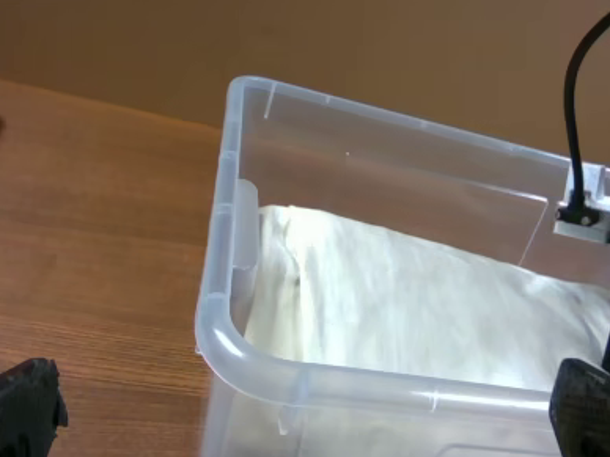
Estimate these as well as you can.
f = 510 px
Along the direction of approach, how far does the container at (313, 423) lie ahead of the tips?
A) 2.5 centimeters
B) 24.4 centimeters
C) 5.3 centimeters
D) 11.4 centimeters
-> C)
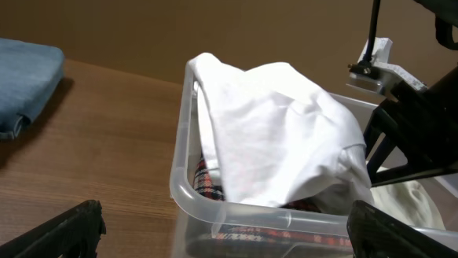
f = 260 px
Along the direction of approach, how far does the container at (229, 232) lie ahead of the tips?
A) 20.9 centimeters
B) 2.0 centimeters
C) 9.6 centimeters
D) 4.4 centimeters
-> D)
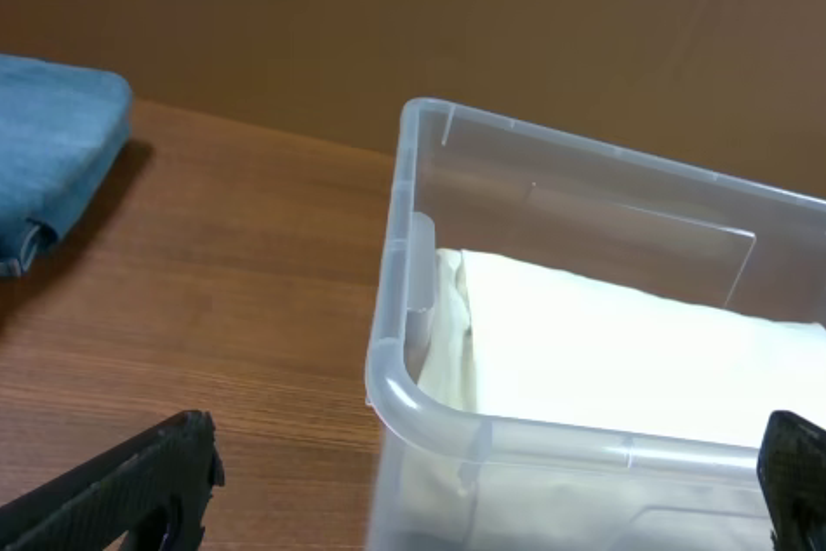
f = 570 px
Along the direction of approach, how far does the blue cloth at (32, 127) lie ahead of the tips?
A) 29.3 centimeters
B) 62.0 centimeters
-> A)
